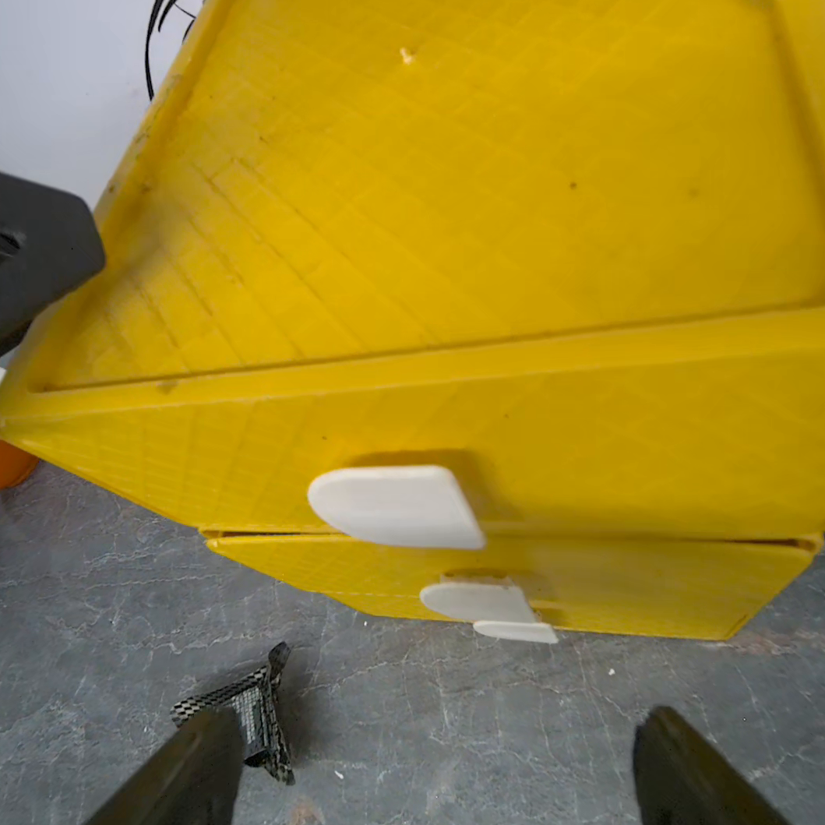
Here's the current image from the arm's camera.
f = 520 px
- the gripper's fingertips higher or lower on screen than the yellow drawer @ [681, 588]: lower
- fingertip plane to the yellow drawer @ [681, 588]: 2.6 inches
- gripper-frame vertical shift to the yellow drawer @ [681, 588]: 1.1 inches down
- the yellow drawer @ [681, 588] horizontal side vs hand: right
